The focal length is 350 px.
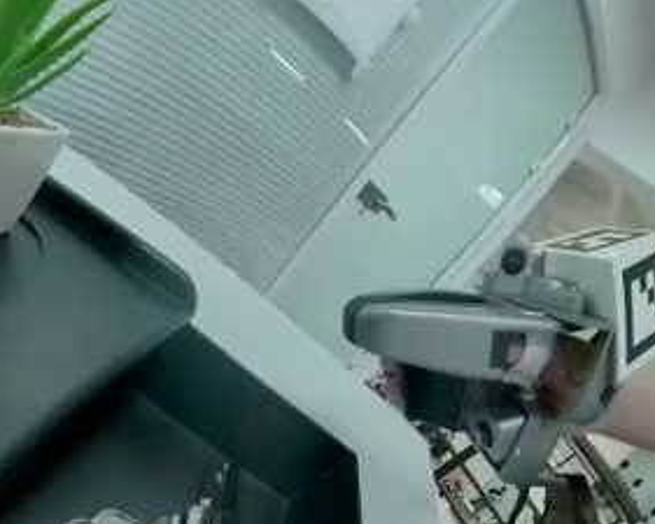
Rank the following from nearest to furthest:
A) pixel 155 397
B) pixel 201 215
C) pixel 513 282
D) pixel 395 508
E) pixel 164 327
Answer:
1. pixel 164 327
2. pixel 155 397
3. pixel 513 282
4. pixel 395 508
5. pixel 201 215

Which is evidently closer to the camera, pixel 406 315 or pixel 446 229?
pixel 406 315

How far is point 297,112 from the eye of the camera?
37.95 inches

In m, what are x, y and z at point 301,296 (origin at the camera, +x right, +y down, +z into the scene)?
(-0.093, 0.128, 1.337)

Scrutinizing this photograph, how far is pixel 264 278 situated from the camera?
1214 mm

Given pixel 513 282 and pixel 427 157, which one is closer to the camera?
pixel 513 282

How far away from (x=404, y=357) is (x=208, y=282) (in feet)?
0.855

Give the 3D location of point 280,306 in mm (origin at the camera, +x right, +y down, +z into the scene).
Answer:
(-169, 160, 1305)

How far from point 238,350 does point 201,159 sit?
2.355 feet

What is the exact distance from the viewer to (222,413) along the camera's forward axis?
0.158m

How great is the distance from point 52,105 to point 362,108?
0.798 metres

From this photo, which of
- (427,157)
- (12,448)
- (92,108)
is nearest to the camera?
(12,448)

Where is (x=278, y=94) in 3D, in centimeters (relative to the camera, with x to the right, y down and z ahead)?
(-10.6, -42.9, 90.6)

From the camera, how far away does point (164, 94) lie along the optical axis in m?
0.744

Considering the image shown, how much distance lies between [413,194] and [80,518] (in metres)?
1.403

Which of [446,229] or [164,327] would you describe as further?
[446,229]

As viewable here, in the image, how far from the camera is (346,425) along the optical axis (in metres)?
0.316

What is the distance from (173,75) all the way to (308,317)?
3.222 feet

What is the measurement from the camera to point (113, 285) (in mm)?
124

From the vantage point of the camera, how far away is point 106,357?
0.090 m

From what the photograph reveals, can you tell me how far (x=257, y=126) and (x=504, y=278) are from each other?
0.824 metres

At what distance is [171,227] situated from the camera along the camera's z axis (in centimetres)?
44.4

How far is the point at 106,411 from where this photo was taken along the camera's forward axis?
13.0cm
